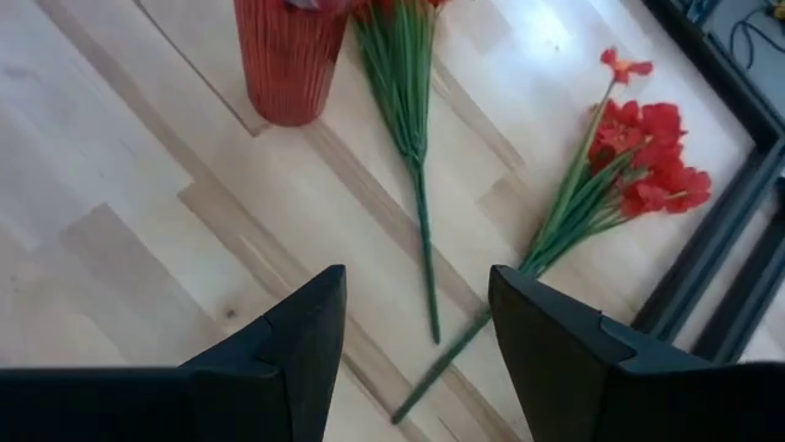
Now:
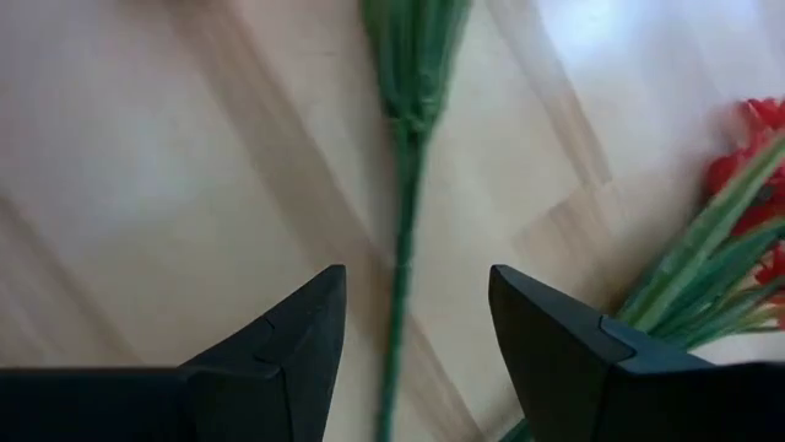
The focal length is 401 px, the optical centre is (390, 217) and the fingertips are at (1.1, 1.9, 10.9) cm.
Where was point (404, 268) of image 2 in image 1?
[424, 224]
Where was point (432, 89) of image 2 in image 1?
[420, 140]
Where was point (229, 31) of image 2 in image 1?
[327, 135]
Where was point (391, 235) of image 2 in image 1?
[415, 210]
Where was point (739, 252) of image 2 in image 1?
[595, 183]
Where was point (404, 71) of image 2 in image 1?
[406, 135]
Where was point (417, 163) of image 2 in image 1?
[421, 175]
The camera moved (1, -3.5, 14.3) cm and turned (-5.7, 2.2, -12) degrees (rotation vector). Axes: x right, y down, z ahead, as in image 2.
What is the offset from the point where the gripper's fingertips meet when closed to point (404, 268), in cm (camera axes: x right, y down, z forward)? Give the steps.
Same point in image 1: (424, 224)
Lens distortion: small
Without the rotation = (424, 224) rotated by (5.7, -2.2, 12) degrees = (411, 190)
Disparity in y = 190 - 268 = -78 px
Pixels from centre = 190 - 217 = -27 px
Depth = (focal length * move down - pixels from centre * move ahead) / disparity = (401 * (-3.5) - (-27) * 14.3) / (-78) = (-1403.5 - (-386.1)) / (-78) = -1017.4 / (-78) = 13.0 cm
Right of the camera = (x - centre x) * depth / focal length = (404 - 390) * 13.0 / 401 = 0.5 cm
Down from the camera = (y - centre y) * depth / focal length = (268 - 217) * 13.0 / 401 = 1.7 cm
Offset = (right, down, depth) - fingertips = (0.5, 1.7, 13.0) - (1.1, 1.9, 10.9) = (-0.6, -0.2, 2.1) cm
If I closed now, would that point be between the fingertips? no
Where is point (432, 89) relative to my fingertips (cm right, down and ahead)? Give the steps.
Same point in image 1: (420, 140)
Lens distortion: small, but the parallax is too slight for a reliable depth
Estimated depth ≈ 12.6 cm
Right of the camera = (x - centre x) * depth / focal length = (432 - 390) * 12.6 / 401 = 1.3 cm
Down from the camera = (y - centre y) * depth / focal length = (89 - 217) * 12.6 / 401 = -4.0 cm
Offset = (right, down, depth) - fingertips = (1.3, -4.0, 12.6) - (1.1, 1.9, 10.9) = (0.2, -5.9, 1.7) cm
If I closed now, would that point be between the fingertips? no
